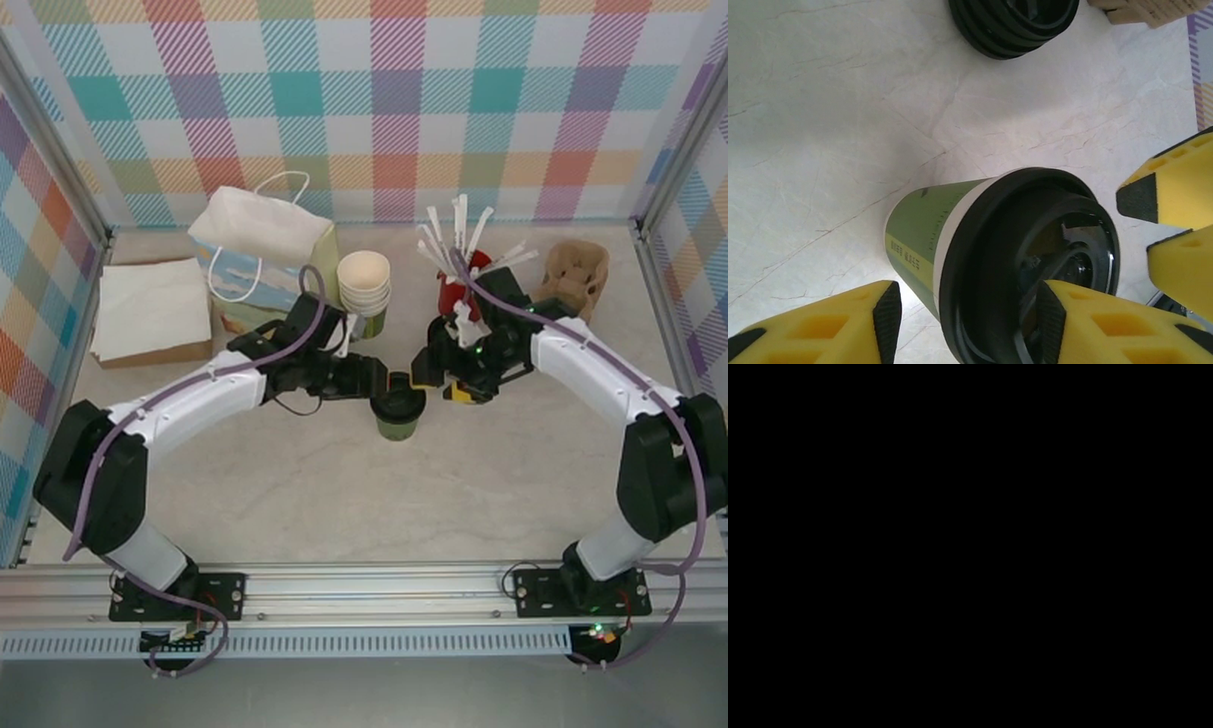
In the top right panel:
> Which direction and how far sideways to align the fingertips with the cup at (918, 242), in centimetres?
left by 2.2
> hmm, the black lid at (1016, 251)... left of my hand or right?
right
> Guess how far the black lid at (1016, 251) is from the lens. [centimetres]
9.3
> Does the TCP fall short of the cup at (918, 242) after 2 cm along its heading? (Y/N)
Y
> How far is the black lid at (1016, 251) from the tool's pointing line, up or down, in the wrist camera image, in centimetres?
up by 1.2
